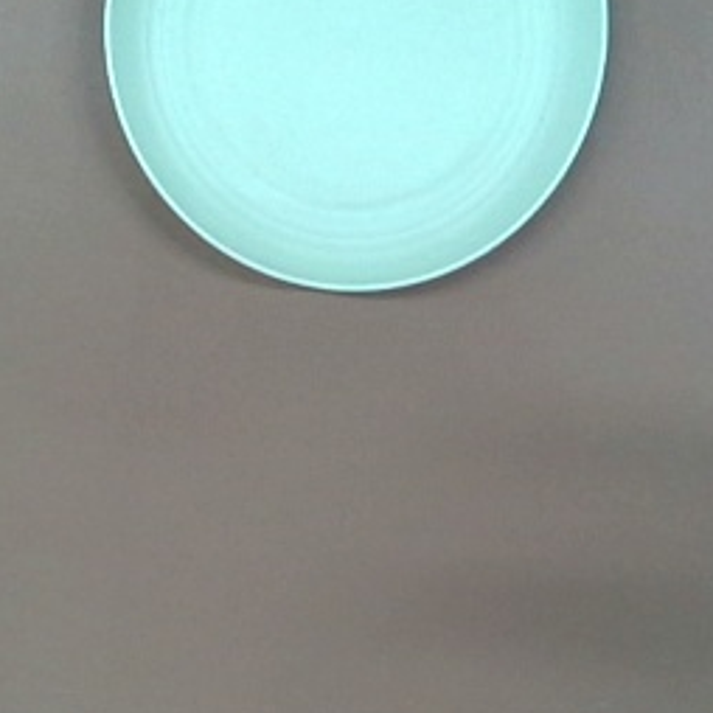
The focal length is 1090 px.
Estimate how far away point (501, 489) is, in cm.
56.3
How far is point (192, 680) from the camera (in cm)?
58.9
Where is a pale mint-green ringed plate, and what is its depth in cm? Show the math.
Pixel: (355, 15)
Edges: (105, 26), (607, 26)
Span in the image = 607 - 105 = 502 px
Real span: about 22.5 cm
Depth = focal length * real span / span in the image = 1090 * 22.5 / 502 = 48.9 cm
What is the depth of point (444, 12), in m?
0.50
